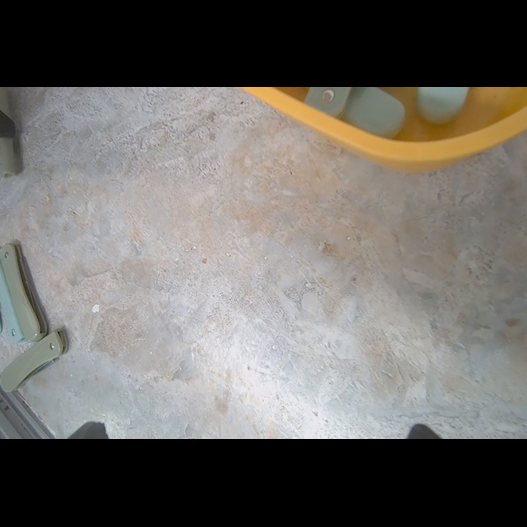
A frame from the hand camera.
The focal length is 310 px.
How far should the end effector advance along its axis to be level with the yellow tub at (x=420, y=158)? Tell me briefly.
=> Estimated 0.047 m.
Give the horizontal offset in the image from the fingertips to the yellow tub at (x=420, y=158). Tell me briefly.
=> About 0.057 m right.
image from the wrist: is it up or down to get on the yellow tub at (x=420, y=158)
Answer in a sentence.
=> The gripper should go up.
